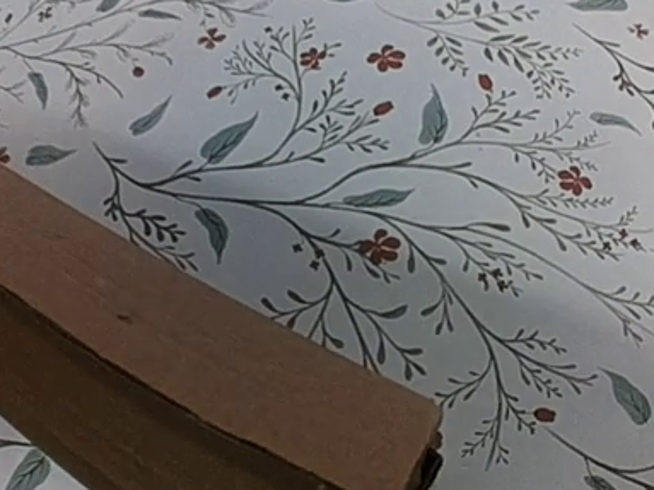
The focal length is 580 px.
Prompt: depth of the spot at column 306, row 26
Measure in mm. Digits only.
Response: 282

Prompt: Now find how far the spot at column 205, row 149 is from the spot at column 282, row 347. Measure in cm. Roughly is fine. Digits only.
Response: 16

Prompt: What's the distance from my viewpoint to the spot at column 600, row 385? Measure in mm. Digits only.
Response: 201

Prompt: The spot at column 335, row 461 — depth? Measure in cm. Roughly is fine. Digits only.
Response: 9

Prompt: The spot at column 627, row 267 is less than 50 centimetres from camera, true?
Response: Yes.

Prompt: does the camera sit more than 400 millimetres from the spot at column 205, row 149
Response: No.

